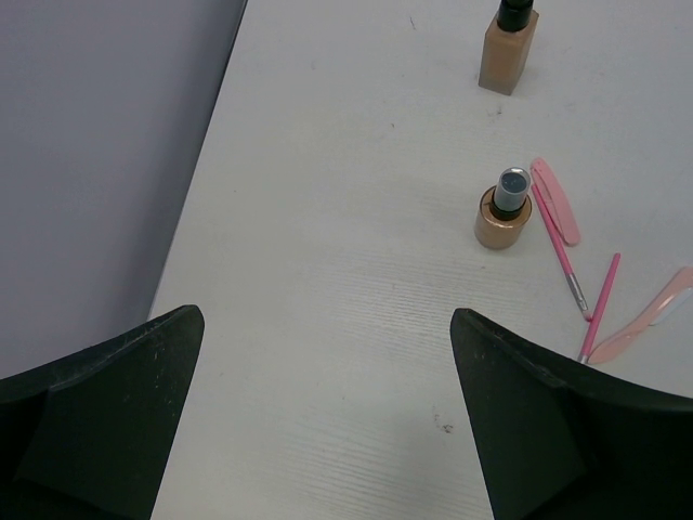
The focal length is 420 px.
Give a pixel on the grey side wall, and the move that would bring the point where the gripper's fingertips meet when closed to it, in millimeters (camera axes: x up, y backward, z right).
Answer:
[97, 163], offset (107, -210, -203)

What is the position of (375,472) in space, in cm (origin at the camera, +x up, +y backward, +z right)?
(-15.8, -32.5, 2.6)

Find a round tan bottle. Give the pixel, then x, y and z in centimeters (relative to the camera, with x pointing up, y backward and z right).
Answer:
[504,215], at (3.6, -29.0, 11.2)

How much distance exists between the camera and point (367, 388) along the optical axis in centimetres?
34.1

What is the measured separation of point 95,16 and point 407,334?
358 millimetres

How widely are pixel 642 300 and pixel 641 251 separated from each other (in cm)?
3.8

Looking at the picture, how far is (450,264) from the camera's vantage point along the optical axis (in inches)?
13.84

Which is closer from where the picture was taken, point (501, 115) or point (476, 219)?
point (476, 219)

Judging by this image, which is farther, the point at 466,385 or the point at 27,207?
the point at 27,207

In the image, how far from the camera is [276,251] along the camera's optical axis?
1.276ft

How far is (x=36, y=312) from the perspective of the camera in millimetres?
328

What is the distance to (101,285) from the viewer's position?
38.3cm

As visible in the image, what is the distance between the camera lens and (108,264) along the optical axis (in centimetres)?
38.7

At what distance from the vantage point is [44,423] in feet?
0.23

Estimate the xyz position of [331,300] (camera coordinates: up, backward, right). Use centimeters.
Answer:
(-2.8, -36.6, -0.8)

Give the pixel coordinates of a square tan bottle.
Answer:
[507,60]

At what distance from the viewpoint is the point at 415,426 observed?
1.072 ft

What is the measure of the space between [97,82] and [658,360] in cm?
48.6

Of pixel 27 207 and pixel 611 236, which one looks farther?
pixel 611 236

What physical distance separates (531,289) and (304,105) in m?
0.27
